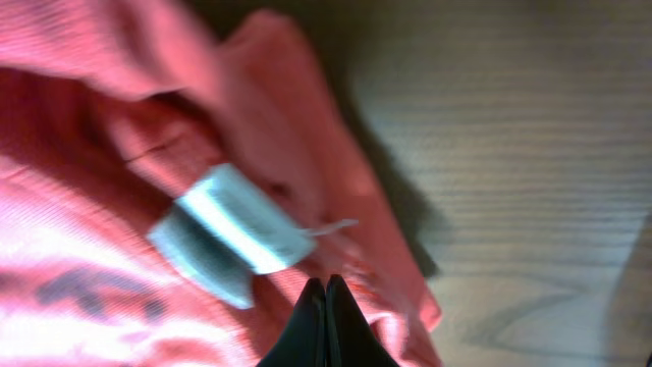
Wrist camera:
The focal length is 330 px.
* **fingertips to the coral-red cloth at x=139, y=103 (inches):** 3.7
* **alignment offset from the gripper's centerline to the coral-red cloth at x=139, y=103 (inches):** 2.6 to the left, 1.9 up
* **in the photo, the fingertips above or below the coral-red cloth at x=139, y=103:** below
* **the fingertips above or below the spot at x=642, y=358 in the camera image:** above
